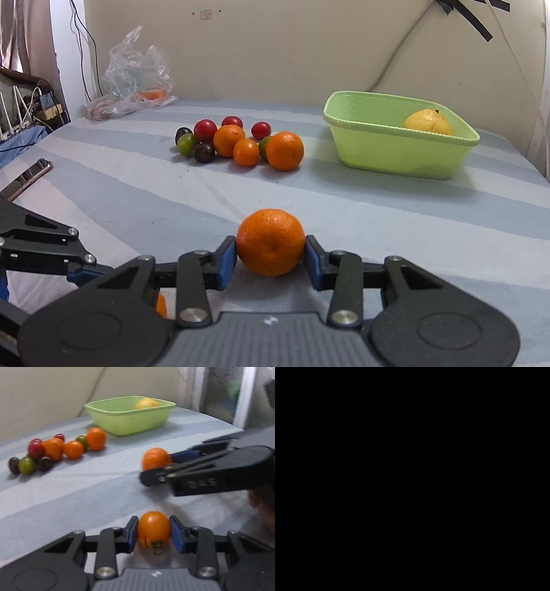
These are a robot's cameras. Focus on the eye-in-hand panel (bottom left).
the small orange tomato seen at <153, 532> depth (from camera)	121mm.
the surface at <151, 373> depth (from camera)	545mm.
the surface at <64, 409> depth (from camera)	465mm.
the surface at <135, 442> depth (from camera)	301mm.
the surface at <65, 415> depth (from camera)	477mm.
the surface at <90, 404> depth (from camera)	387mm.
